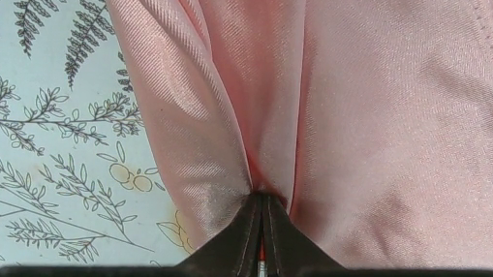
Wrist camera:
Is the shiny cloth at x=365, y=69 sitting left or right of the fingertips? right
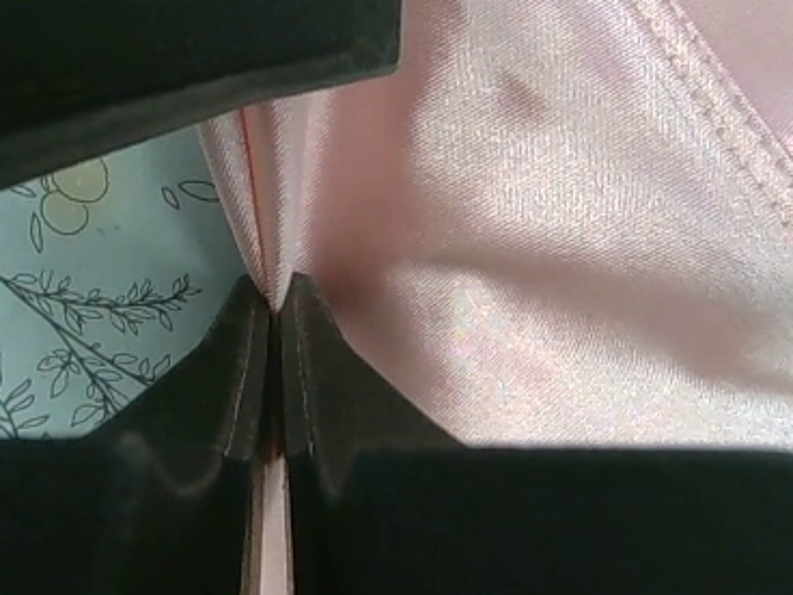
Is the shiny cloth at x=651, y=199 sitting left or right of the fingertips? right
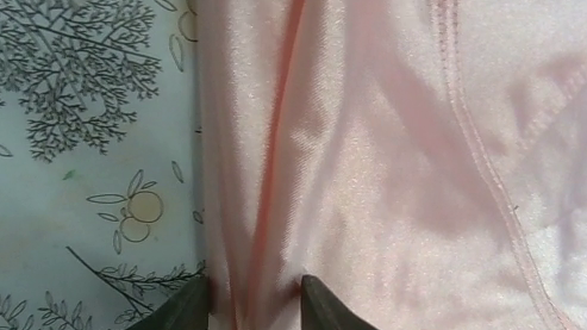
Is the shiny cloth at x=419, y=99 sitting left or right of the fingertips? right
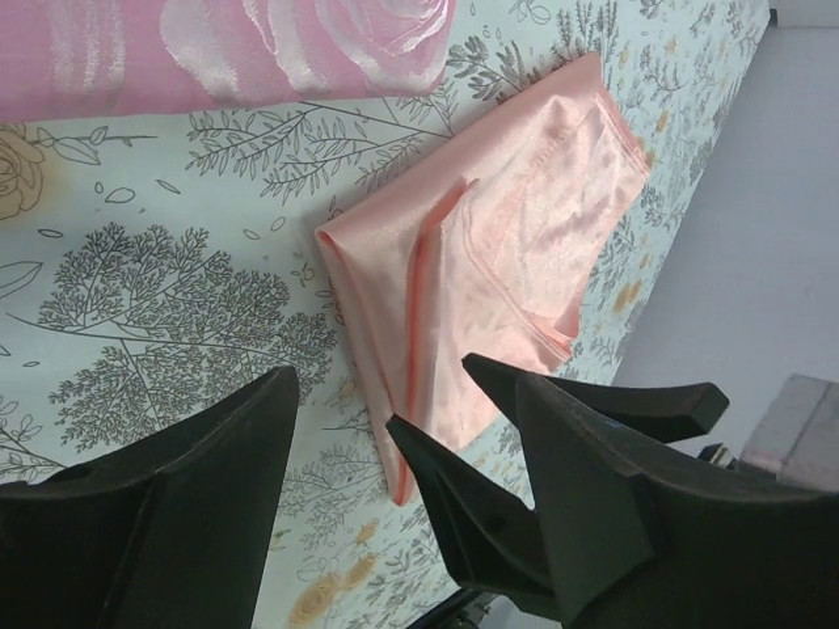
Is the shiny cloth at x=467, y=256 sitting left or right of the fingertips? right
